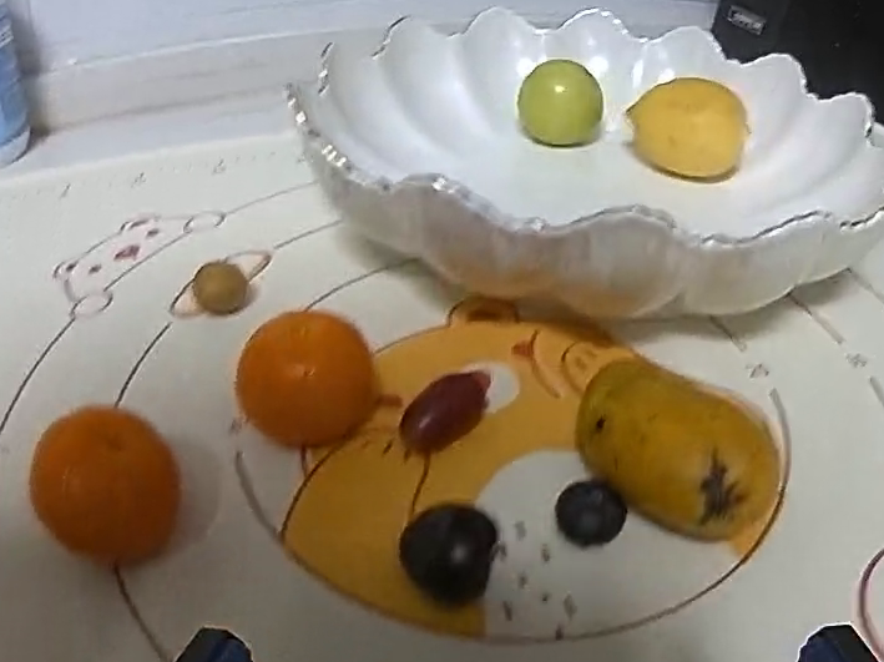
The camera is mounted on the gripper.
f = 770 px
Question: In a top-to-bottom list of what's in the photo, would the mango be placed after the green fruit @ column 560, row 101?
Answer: yes

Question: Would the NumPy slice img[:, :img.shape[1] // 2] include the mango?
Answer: no

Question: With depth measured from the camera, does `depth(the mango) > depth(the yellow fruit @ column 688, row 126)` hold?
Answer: no

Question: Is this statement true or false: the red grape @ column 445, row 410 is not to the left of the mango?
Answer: false

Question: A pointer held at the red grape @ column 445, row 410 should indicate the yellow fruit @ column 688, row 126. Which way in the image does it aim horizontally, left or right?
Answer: right

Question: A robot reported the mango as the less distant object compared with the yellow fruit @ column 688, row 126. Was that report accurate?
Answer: yes

